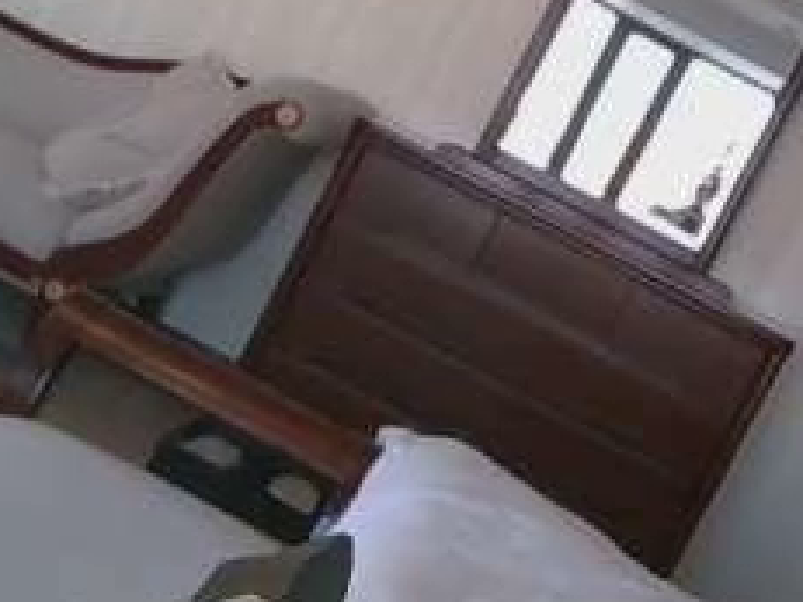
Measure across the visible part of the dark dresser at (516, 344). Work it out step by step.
Real size ≈ 112.6 cm
Edge pixels: (304, 238), (730, 451)
Size in the image = √((730 − 304)² + (451 − 238)²) = 476 px
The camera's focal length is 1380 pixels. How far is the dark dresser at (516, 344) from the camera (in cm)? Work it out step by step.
Distance = focal length × real size / size in the image = 1380 × 112.6 / 476 = 326.4 cm
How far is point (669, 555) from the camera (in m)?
3.265
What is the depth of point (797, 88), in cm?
364.7
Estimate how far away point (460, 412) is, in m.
3.258
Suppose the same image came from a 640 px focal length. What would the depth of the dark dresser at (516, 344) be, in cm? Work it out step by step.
Distance = focal length × real size / size in the image = 640 × 112.6 / 476 = 151.4 cm
